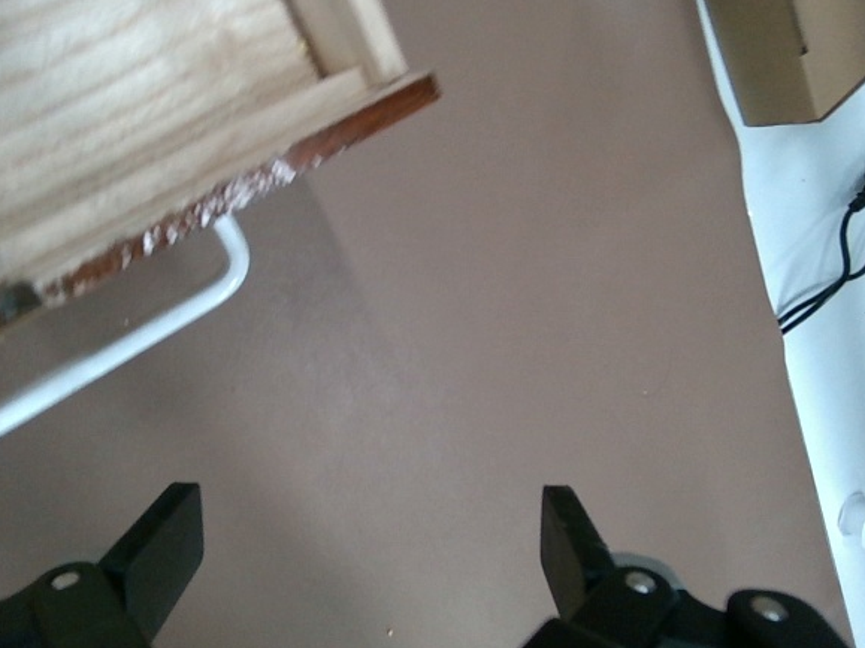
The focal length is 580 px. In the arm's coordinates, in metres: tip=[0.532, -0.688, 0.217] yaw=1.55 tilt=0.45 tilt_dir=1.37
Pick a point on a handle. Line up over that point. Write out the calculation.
Handle: pixel (147, 333)
Where the gripper would land: (235, 351)
Offset right in the picture ≈ -0.050 m
Offset up in the picture ≈ 0.018 m
Picture right, in the arm's axes = (cos(yaw), sin(yaw)) = (cos(1.55), sin(1.55)) = (0.021, 1.000)
Picture up, in the arm's axes = (-sin(yaw), cos(yaw)) = (-1.000, 0.021)
Move = offset right * picture right + offset up * picture up = -0.050 * (0.021, 1.000) + 0.018 * (-1.000, 0.021) = (-0.019, -0.050) m
Target = tip + move = (0.532, -0.688) + (-0.019, -0.050) = (0.513, -0.738) m
Distance to move = sqrt((-0.019)^2 + (-0.050)^2) = 0.053 m
Already lined up (within 0.02 m)? 0.053 >= 0.02, so no
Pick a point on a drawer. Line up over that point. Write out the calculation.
Drawer: pixel (102, 91)
Where the gripper would land: (235, 351)
Offset right in the picture ≈ -0.060 m
Offset up in the picture ≈ 0.134 m
Picture right, in the arm's axes = (cos(yaw), sin(yaw)) = (cos(1.55), sin(1.55)) = (0.021, 1.000)
Picture up, in the arm's axes = (-sin(yaw), cos(yaw)) = (-1.000, 0.021)
Move = offset right * picture right + offset up * picture up = -0.060 * (0.021, 1.000) + 0.134 * (-1.000, 0.021) = (-0.135, -0.057) m
Target = tip + move = (0.532, -0.688) + (-0.135, -0.057) = (0.397, -0.745) m
Distance to move = sqrt((-0.135)^2 + (-0.057)^2) = 0.147 m
Already lined up (within 0.02 m)? 0.147 >= 0.02, so no
